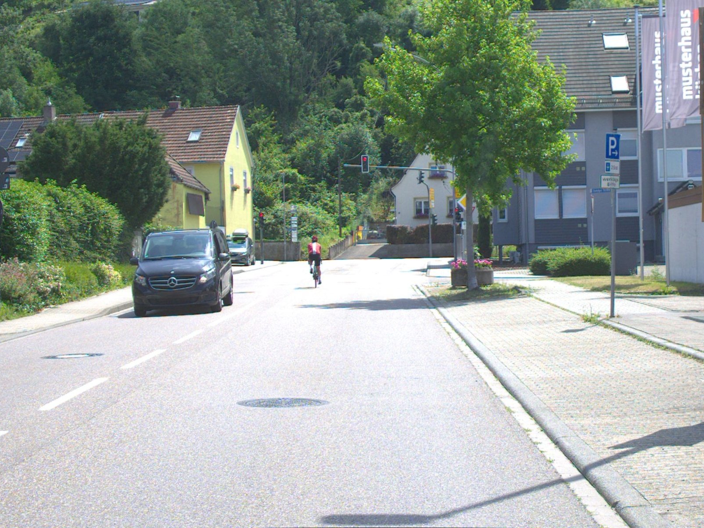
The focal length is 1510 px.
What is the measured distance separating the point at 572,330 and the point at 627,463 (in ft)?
42.8

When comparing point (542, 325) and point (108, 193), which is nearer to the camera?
point (542, 325)

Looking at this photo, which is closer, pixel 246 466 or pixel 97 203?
pixel 246 466

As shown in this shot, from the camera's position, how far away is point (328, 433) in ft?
38.8

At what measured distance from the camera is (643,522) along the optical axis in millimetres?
8078

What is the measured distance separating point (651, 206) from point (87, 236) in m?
32.5

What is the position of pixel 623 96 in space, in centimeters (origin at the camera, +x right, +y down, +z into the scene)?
(1261, -775, 6982)

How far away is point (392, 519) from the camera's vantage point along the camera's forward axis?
8.31 meters

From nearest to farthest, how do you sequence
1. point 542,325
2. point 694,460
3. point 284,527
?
1. point 284,527
2. point 694,460
3. point 542,325

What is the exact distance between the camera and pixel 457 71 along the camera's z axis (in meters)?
36.5

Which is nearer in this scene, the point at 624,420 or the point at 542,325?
the point at 624,420

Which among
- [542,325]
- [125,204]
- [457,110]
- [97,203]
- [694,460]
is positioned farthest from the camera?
[125,204]

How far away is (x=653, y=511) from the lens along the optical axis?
8321mm

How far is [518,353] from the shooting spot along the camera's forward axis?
19.4m

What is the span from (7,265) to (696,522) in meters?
26.8

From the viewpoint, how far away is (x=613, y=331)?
22.4m

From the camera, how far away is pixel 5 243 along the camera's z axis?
36299mm

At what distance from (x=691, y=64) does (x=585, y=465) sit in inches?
1052

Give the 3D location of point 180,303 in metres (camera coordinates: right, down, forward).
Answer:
(-3.73, 0.85, 32.85)

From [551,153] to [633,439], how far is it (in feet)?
90.2

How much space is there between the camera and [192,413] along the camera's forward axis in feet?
43.3

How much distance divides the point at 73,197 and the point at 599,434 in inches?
1352

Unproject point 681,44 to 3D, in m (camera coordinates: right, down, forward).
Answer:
(7.78, -5.14, 35.43)
